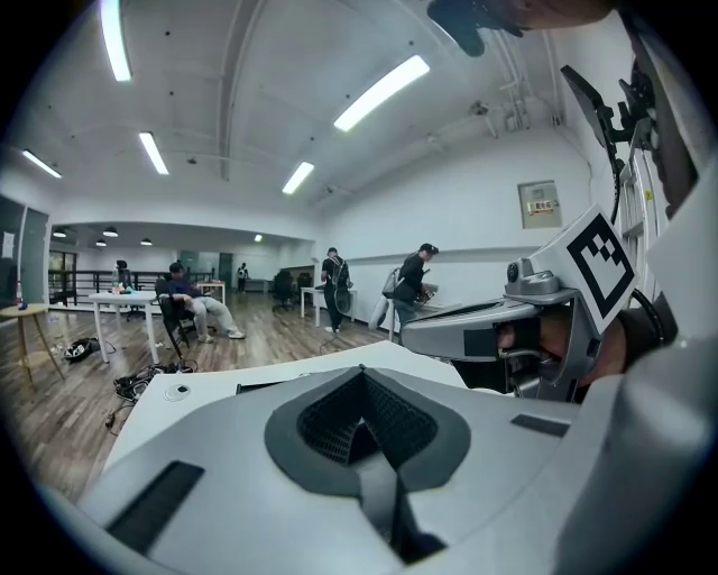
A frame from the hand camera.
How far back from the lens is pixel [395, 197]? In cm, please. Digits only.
277.5

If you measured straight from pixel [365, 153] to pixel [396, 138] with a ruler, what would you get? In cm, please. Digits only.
61.3

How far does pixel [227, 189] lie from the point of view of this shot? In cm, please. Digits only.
298.7

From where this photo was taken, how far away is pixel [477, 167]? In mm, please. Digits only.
1717

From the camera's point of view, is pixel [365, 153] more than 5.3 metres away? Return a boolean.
False

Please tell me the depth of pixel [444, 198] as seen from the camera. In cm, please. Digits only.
212.0

